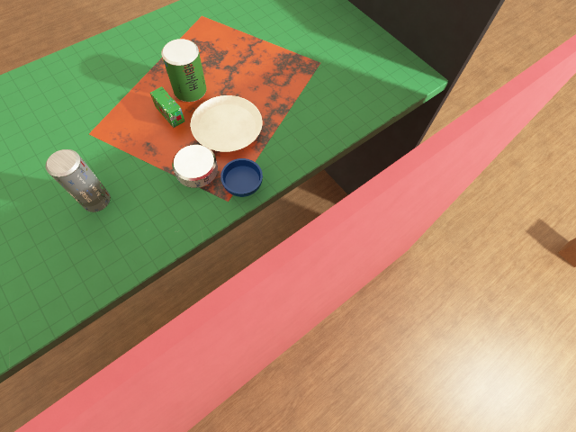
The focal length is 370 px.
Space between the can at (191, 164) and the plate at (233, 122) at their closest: 0.7 centimetres
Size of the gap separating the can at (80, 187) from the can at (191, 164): 12.8 centimetres
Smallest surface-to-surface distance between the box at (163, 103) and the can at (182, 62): 2.1 centimetres
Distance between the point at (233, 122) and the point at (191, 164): 15.1 centimetres
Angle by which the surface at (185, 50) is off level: 0 degrees
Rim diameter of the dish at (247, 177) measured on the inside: 7.3 centimetres
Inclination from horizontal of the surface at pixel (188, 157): 0 degrees
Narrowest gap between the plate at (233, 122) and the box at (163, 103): 1.7 centimetres
